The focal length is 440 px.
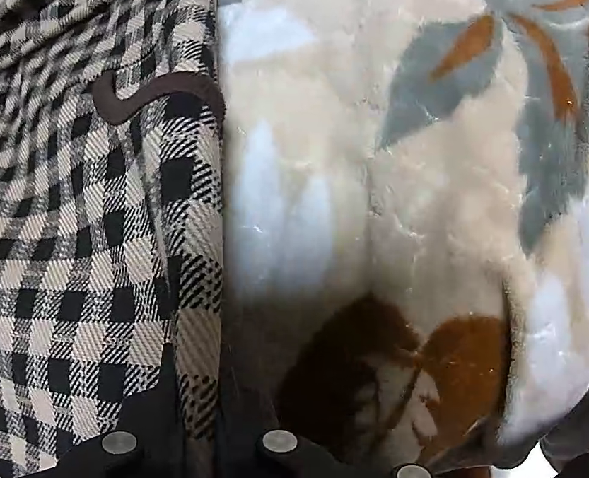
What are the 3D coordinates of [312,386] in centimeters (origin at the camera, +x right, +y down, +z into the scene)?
(0.7, 4.8, 13.8)

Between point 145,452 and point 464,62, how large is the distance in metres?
0.145

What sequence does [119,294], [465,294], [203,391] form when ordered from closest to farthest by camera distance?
[203,391]
[465,294]
[119,294]

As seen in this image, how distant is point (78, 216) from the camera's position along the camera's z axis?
0.548 feet

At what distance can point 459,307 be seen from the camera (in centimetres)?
12.5

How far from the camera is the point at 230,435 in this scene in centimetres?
8.5

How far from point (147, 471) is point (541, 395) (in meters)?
0.118

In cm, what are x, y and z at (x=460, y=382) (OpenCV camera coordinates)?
(5.6, 4.5, 12.9)

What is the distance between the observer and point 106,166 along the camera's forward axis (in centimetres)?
16.9

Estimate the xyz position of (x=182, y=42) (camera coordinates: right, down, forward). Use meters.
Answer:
(-0.045, -0.085, 0.169)

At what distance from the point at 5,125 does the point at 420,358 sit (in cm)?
28.4

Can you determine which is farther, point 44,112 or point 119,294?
point 44,112

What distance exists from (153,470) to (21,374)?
11.4 cm

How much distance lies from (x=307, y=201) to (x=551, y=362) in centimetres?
9.6

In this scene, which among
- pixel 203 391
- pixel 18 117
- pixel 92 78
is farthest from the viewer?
pixel 18 117

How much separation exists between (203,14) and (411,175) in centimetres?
12.5

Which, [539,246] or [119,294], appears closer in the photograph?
[539,246]

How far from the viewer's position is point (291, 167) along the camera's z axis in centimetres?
15.1

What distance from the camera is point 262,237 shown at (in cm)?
14.8

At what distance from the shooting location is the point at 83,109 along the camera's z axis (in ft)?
0.642

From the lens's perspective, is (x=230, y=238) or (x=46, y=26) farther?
(x=46, y=26)

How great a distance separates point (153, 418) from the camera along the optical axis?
0.283ft

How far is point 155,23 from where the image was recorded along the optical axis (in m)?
0.196
